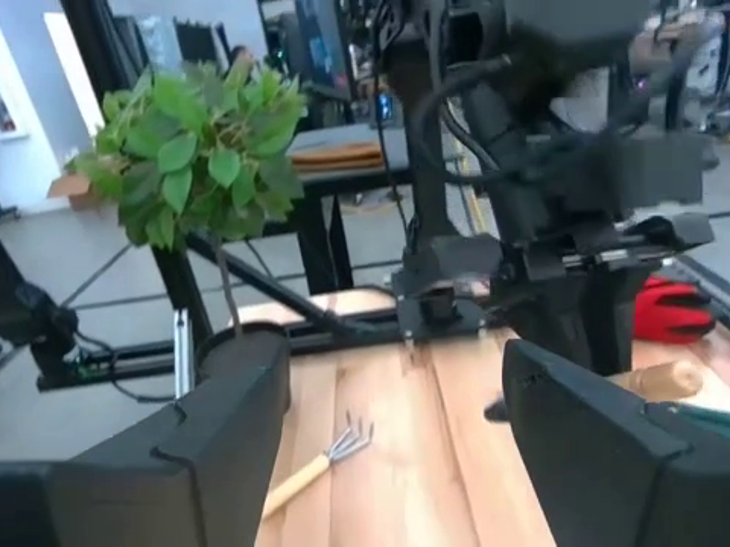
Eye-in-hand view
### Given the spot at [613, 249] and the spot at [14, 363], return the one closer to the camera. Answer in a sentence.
Of the spot at [613, 249] and the spot at [14, 363], the one in front from the camera's view is the spot at [613, 249].

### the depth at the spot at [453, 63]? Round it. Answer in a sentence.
The distance between the lens and the spot at [453, 63] is 30 cm.

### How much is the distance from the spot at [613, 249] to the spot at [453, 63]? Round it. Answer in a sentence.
The estimated distance from the spot at [453, 63] to the spot at [613, 249] is 14 cm.

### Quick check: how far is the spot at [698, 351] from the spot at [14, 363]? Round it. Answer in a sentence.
The direct distance between the spot at [698, 351] and the spot at [14, 363] works out to 299 cm.

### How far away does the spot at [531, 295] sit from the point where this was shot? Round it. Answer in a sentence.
Along the camera's viewing axis, the spot at [531, 295] is 25 cm out.

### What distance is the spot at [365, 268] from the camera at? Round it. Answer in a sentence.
The depth of the spot at [365, 268] is 302 cm.

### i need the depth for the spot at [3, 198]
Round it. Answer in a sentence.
Along the camera's viewing axis, the spot at [3, 198] is 507 cm out.

